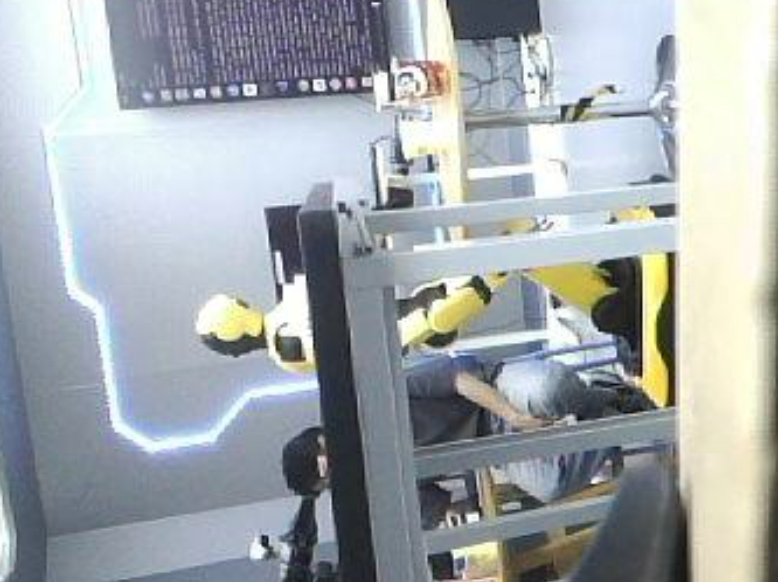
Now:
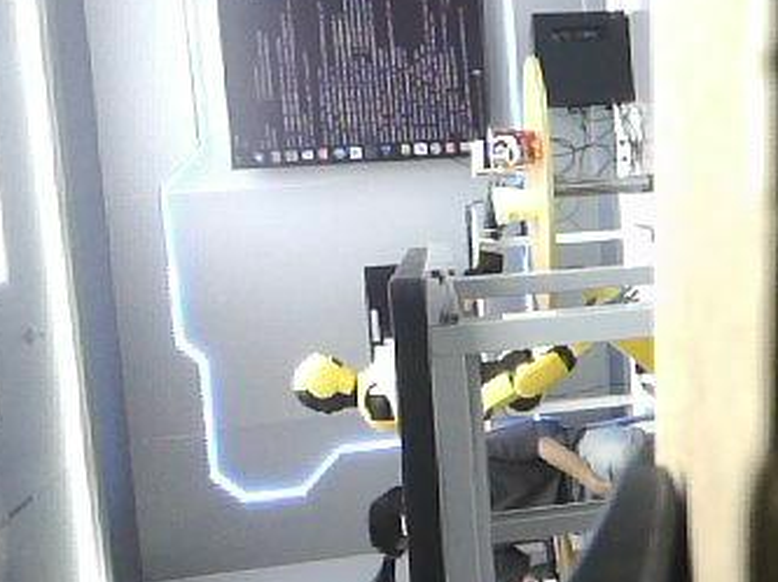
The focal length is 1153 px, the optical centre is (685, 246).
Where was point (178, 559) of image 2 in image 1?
[84, 512]
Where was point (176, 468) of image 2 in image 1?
[76, 419]
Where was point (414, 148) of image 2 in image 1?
[312, 84]
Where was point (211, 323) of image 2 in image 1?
[105, 269]
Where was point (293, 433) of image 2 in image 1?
[199, 378]
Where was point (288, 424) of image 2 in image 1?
[194, 369]
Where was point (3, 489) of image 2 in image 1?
out of view
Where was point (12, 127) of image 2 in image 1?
out of view
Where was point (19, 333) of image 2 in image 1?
out of view
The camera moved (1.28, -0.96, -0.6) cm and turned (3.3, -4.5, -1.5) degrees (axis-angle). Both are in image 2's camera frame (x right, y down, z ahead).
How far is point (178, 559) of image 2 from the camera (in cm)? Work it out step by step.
Same point in image 1: (84, 512)
Lens distortion: small
Corrected for the turn = (84, 512) rotated by (-3.3, 4.5, 1.5) degrees = (180, 557)
Disparity in x = 180 - 178 = 2 px, too small to triangulate
Depth by eye: about 513.0 cm
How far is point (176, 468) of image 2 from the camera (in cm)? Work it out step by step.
Same point in image 1: (76, 419)
Lens distortion: small
Corrected for the turn = (76, 419) rotated by (-3.3, 4.5, 1.5) degrees = (177, 465)
Disparity in y = 465 - 468 = -3 px, too small to triangulate
Depth by eye: about 506.8 cm
